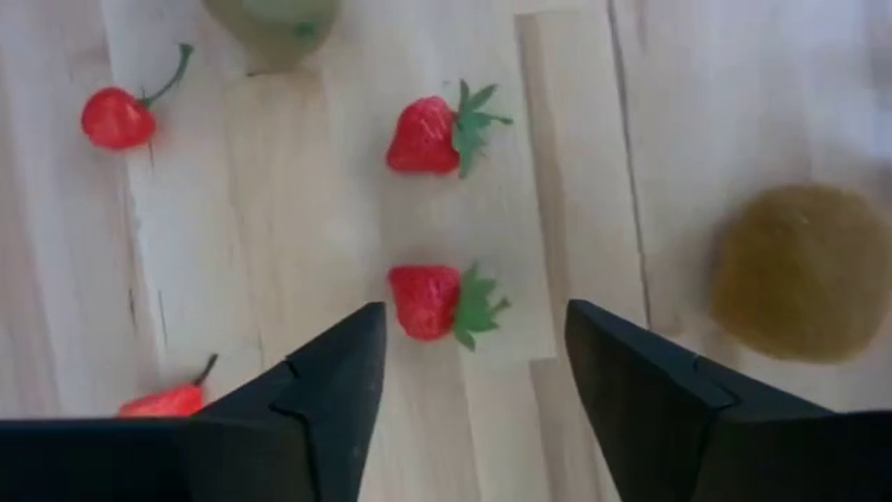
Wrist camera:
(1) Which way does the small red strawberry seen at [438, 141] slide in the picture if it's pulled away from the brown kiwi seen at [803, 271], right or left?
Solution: left
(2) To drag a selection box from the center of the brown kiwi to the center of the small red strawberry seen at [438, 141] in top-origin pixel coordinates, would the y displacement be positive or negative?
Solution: negative
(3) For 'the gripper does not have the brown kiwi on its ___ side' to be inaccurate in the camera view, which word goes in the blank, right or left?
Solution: right
